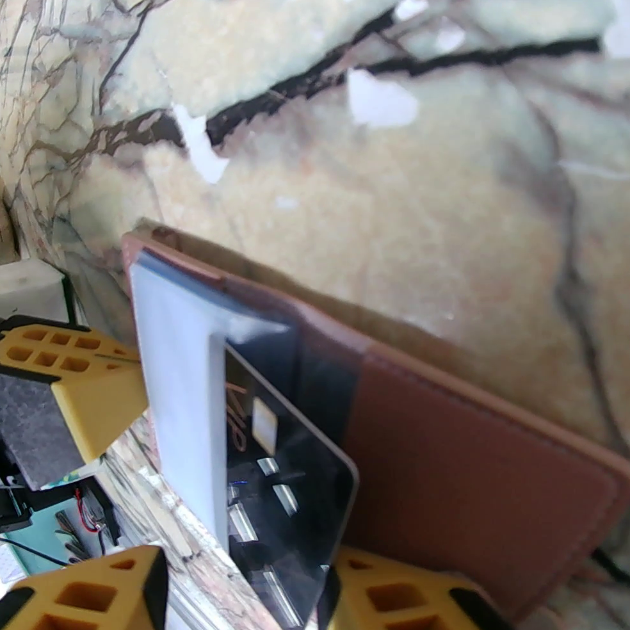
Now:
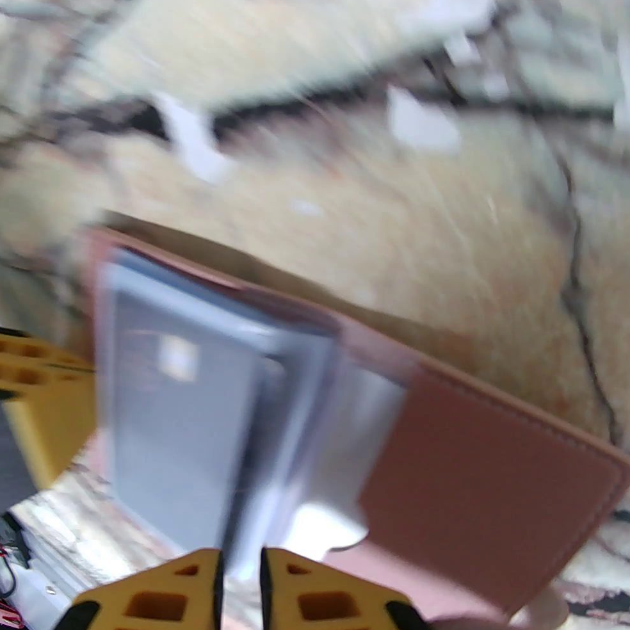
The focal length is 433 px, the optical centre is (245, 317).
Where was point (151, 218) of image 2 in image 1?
[177, 220]
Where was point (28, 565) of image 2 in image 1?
[116, 542]
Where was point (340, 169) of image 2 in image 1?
[311, 160]
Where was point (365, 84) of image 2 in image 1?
[322, 66]
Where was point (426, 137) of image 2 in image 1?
[385, 114]
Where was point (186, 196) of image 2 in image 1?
[199, 199]
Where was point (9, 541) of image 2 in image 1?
[100, 518]
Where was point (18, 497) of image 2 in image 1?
[67, 468]
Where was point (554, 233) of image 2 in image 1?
[540, 211]
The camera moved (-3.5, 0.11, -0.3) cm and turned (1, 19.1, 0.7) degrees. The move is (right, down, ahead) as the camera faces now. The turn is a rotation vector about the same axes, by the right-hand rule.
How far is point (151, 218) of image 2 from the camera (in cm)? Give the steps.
In image 1: (177, 220)
Lens distortion: small
With the camera's turn undone = (177, 220) rotated by (-1, -19.1, -0.7) degrees = (14, 219)
Disparity in x = 14 - 151 = -137 px
Pixels from centre = 14 - 245 = -231 px
Depth = (focal length * move right - pixels from centre * move ahead) / disparity = (433 * (-3.5) - (-231) * (-0.3)) / (-137) = (-1515.5 - 69.3) / (-137) = -1584.8 / (-137) = 11.6 cm
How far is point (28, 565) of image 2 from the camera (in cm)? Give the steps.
In image 1: (116, 542)
Lens distortion: too large to triangulate
Depth ~ 28.5 cm
